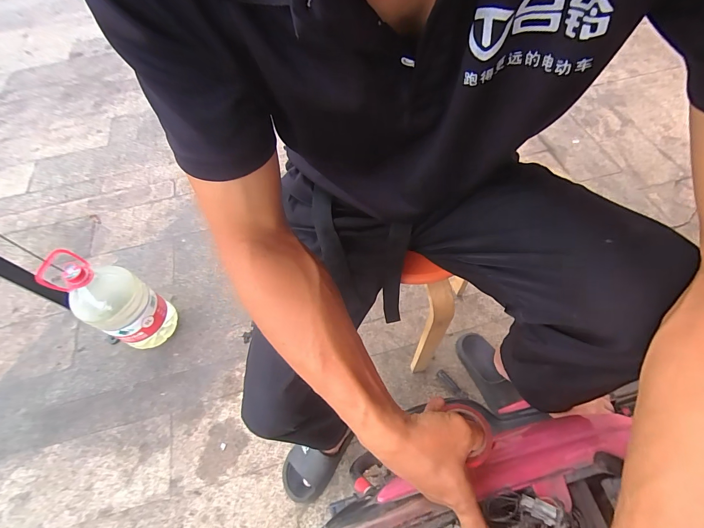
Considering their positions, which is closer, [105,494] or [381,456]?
[381,456]

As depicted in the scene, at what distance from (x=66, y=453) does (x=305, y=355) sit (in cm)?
92.3

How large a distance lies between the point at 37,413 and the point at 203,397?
407 millimetres

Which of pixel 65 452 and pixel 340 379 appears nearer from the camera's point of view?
pixel 340 379

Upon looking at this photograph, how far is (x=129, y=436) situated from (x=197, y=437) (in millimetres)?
170

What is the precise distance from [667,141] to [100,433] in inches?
82.11

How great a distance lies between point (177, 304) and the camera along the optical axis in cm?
103.2

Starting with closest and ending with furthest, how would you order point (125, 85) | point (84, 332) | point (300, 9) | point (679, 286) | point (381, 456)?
point (300, 9), point (679, 286), point (381, 456), point (84, 332), point (125, 85)

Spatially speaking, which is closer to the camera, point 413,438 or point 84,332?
point 413,438

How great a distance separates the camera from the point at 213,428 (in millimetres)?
865

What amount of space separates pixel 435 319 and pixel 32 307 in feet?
3.955

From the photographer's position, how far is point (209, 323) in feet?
3.312

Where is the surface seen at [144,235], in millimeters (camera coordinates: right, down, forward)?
(-735, -99, 1187)

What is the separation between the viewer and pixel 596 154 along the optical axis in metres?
1.256

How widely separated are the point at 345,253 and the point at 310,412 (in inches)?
9.39

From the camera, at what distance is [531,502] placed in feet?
1.076

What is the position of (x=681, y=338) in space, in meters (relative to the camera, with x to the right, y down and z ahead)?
(0.205, 0.046, 0.209)

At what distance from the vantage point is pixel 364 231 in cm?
47.8

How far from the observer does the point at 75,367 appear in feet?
3.012

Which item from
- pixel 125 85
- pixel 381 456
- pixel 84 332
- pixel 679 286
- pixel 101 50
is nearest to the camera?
pixel 679 286

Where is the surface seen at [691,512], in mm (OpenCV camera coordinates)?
(193, 142, 191)

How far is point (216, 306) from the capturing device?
105.5 cm

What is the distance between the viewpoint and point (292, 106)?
247mm
